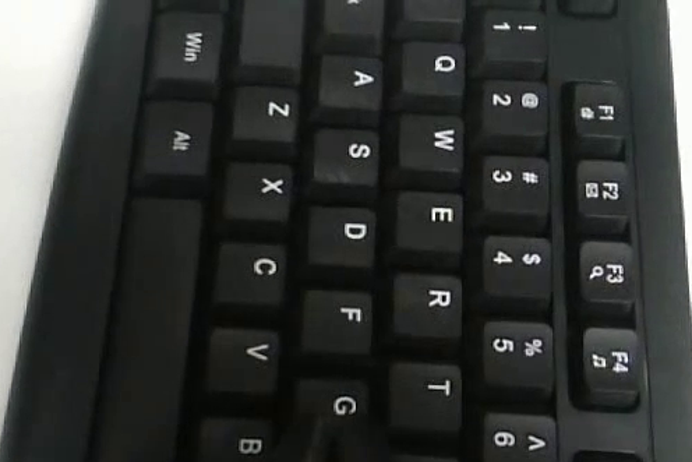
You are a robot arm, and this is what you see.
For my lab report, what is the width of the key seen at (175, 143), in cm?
Approx. 1.6 centimeters
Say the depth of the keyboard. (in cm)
Approx. 15.0 centimeters
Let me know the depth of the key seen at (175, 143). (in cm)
Approx. 15.5 centimeters
